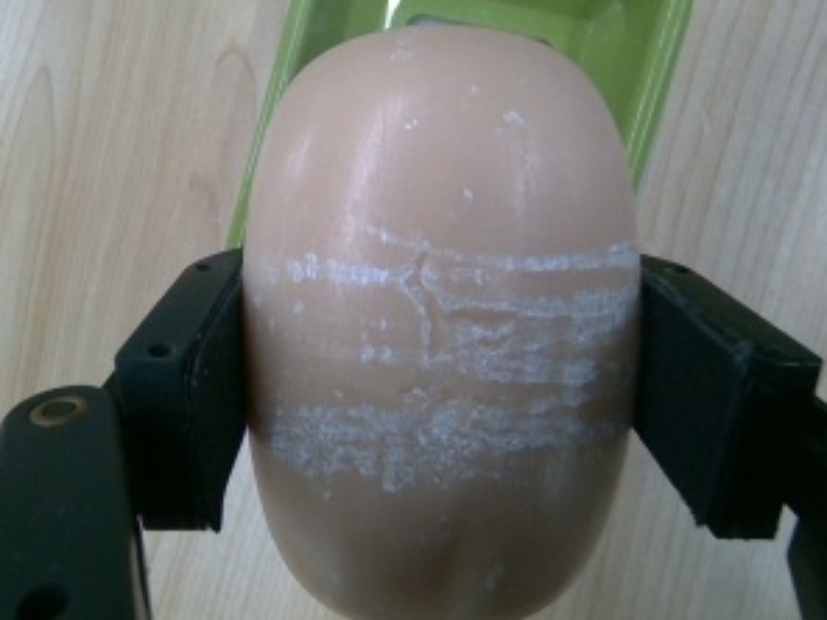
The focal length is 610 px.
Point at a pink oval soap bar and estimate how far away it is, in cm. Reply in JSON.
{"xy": [442, 252], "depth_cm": 6.9}
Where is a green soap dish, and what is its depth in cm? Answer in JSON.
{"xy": [599, 1], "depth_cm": 15.2}
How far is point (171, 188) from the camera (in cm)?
18.9
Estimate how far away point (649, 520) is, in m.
0.174
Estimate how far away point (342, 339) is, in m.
0.072
